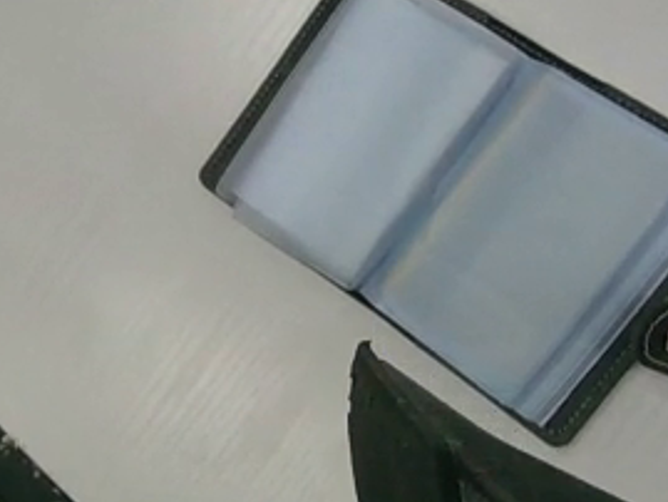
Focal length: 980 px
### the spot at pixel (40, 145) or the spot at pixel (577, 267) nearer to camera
the spot at pixel (577, 267)

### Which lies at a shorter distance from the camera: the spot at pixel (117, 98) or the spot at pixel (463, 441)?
the spot at pixel (463, 441)

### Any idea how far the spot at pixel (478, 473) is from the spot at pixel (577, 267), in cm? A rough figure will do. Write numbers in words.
twenty-three centimetres

